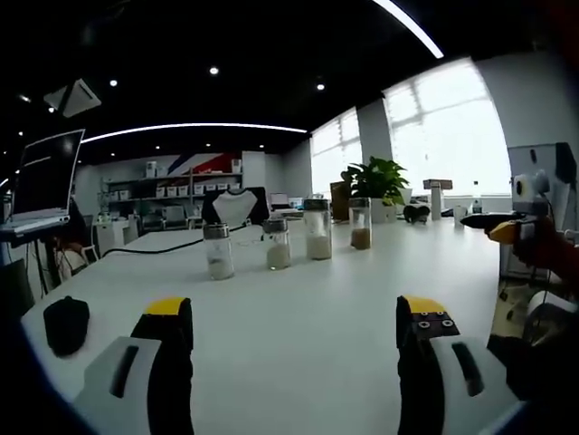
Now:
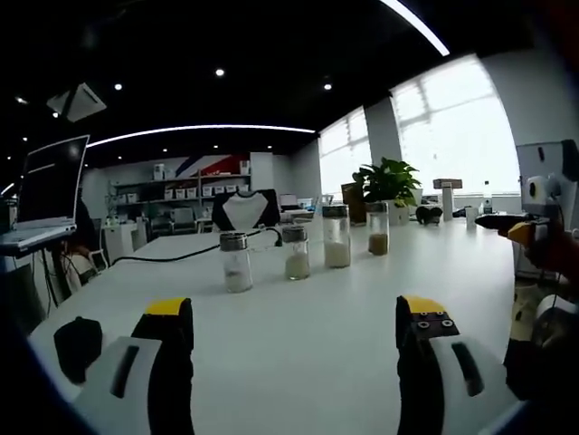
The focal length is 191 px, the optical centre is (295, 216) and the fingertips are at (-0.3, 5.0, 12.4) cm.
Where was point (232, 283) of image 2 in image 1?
[215, 270]
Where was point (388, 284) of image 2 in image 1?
[374, 278]
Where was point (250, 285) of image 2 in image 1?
[231, 272]
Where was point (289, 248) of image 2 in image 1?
[271, 240]
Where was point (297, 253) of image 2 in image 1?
[278, 244]
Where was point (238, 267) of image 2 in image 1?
[220, 255]
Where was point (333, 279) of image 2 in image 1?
[313, 270]
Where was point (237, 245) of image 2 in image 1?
[219, 234]
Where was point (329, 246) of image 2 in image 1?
[312, 239]
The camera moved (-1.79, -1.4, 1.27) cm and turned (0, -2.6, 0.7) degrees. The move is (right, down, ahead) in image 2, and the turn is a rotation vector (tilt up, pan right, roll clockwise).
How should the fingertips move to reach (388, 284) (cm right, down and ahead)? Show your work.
Same point in image 1: (374, 278)
Lens distortion: too large to triangulate
Estimated depth ≈ 26.1 cm
Right of the camera ≈ 14.6 cm
Down from the camera ≈ 10.6 cm
From the fingertips = (right, down, depth) − fingertips = (14.6, 10.6, 26.1) − (-0.3, 5.0, 12.4) = (14.9, 5.6, 13.7) cm
Between the fingers? no
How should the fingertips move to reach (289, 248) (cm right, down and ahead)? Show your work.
Same point in image 1: (271, 240)
Lens distortion: small
With the camera's turn undone = (271, 240) rotated by (0, 2.6, -0.7) degrees = (280, 240)
Parallax in x = 280 − 289 = -9 px, too small to triangulate
Estimated depth ≈ 31.9 cm
Right of the camera ≈ -1.1 cm
Down from the camera ≈ 5.5 cm
From the fingertips = (right, down, depth) − fingertips = (-1.1, 5.5, 31.9) − (-0.3, 5.0, 12.4) = (-0.8, 0.5, 19.5) cm
Between the fingers? no
